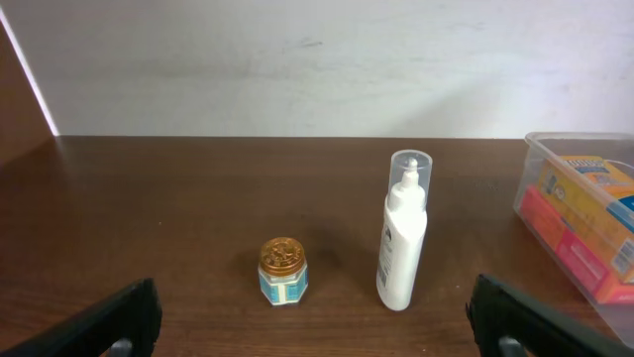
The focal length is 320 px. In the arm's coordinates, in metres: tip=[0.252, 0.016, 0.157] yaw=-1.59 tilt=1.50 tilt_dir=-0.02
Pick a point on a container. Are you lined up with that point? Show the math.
Container: pixel (573, 206)
Spot straight below the gripper: below the image
Gap right in the image ≈ 0.252 m
Gap up in the image ≈ 0.195 m
Image right, in the arm's axes = (cos(yaw), sin(yaw)) = (cos(-1.59), sin(-1.59)) = (-0.019, -1.000)
Image up, in the arm's axes = (-sin(yaw), cos(yaw)) = (1.000, -0.019)
Move = gap right × image right + gap up × image up = 0.252 × (-0.019, -1.000) + 0.195 × (1.000, -0.019) = (0.190, -0.256) m
Goal = tip + move = (0.252, 0.016) + (0.190, -0.256) = (0.442, -0.240) m
Length of the move = √(0.190² + (-0.256)²) = 0.319 m
Lined up (within 0.02 m)? 0.319 ≥ 0.02, so no
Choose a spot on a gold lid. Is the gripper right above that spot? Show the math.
Gold lid: pixel (282, 258)
Spot straight below the gripper: below the image
Gap right in the image ≈ -0.030 m
Gap up in the image ≈ 0.138 m
Image right, in the arm's axes = (cos(yaw), sin(yaw)) = (cos(-1.59), sin(-1.59)) = (-0.019, -1.000)
Image up, in the arm's axes = (-sin(yaw), cos(yaw)) = (1.000, -0.019)
Move = gap right × image right + gap up × image up = -0.030 × (-0.019, -1.000) + 0.138 × (1.000, -0.019) = (0.139, 0.027) m
Goal = tip + move = (0.252, 0.016) + (0.139, 0.027) = (0.391, 0.043) m
Length of the move = √(0.139² + 0.027²) = 0.142 m
Lined up (within 0.02 m)? 0.142 ≥ 0.02, so no
